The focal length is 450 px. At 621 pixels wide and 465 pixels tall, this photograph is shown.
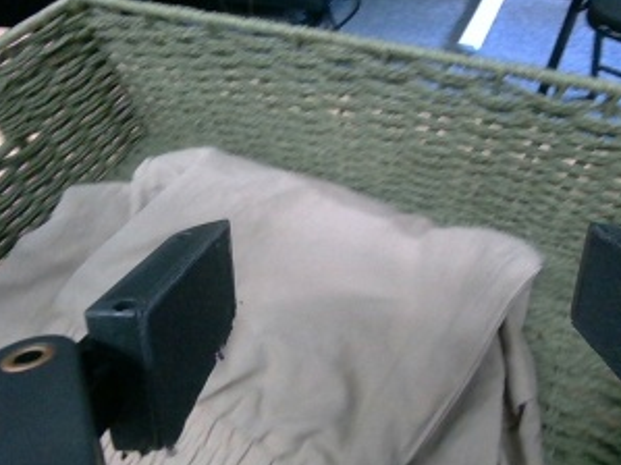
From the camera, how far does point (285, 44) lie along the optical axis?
0.799 ft

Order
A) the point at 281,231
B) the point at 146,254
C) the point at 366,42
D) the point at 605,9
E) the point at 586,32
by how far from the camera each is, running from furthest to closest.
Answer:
the point at 586,32 > the point at 605,9 > the point at 281,231 > the point at 146,254 > the point at 366,42

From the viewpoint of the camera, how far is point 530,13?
1453mm

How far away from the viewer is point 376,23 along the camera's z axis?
5.139ft

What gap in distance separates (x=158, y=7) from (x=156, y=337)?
10.29 inches

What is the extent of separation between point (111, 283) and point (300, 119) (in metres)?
0.14

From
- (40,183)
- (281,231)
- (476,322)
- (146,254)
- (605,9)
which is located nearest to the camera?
(476,322)

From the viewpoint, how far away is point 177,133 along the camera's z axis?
363 millimetres

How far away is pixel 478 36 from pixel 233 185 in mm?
1382

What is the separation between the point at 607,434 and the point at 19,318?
303 mm

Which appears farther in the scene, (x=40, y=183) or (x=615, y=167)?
(x=40, y=183)

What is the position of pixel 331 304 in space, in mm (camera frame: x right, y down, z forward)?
(12, 38, 242)

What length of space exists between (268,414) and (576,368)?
0.15 meters

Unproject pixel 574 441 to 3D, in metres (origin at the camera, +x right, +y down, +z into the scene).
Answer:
(0.123, 0.098, 0.199)

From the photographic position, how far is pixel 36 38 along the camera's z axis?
28.8 cm

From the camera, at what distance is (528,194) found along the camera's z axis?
237 millimetres

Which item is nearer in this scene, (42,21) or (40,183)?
(42,21)

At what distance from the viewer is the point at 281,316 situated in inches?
9.40

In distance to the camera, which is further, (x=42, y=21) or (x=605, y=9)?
(x=605, y=9)

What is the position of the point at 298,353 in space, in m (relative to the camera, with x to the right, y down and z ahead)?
(-0.005, 0.056, 0.212)

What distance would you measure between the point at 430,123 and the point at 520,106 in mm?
47

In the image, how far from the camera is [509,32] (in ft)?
4.63

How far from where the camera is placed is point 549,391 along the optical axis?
8.42 inches
